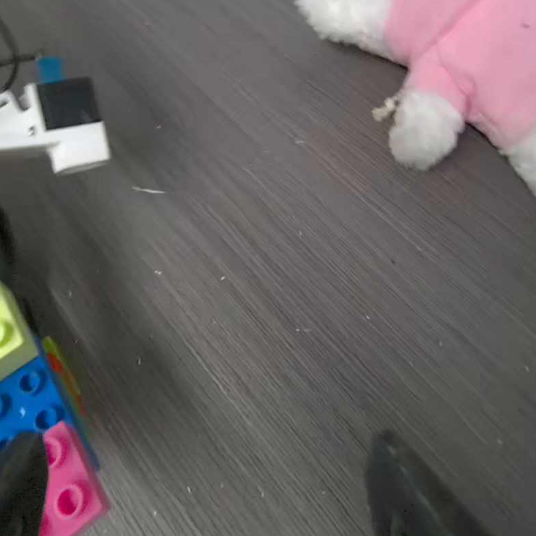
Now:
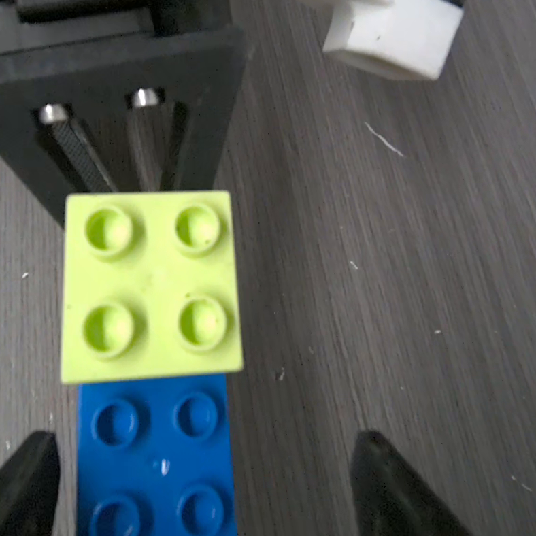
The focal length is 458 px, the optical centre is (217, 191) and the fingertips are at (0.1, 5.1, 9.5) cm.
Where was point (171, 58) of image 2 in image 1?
out of view
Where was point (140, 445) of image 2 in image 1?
[8, 410]
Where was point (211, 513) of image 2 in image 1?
[54, 416]
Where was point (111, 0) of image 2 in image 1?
out of view
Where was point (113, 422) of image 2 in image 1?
out of view
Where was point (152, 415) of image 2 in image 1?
[9, 395]
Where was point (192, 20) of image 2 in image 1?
out of view
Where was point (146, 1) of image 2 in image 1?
out of view
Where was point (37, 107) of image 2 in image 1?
out of view
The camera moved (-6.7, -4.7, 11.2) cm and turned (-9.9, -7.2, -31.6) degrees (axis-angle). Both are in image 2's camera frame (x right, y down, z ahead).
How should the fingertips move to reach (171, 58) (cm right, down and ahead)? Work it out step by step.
Match in image 1: out of view, so can't triangulate
Depth ≈ 10.3 cm
Right of the camera ≈ -1.0 cm
Down from the camera ≈ -2.8 cm
From the fingertips = (right, down, depth) - fingertips = (-1.0, -2.8, 10.3) - (0.1, 5.1, 9.5) = (-1.1, -7.9, 0.8) cm
Would closing now pinch that exact spot? no
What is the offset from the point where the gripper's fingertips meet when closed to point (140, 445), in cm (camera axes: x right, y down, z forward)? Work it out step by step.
Match in image 1: (8, 410)
Lens distortion: small
Corrected for the turn = (8, 410) rotated by (9.9, 7.2, 31.6) degrees = (25, 203)
Shift in y = 203 - 445 = -242 px
Pixels from centre = 203 - 191 = 12 px
Depth = (focal length * move down - pixels from centre * move ahead) / shift = (458 * (-4.7) - 12 * 11.2) / (-242) = (-2152.6 - 134.4) / (-242) = -2287 / (-242) = 9.5 cm
Right of the camera ≈ -1.6 cm
Down from the camera ≈ 4.9 cm
From the fingertips = (right, down, depth) - fingertips = (-1.6, 4.9, 9.5) - (0.1, 5.1, 9.5) = (-1.7, -0.2, 0.0) cm
Would closing now pinch that exact spot? yes
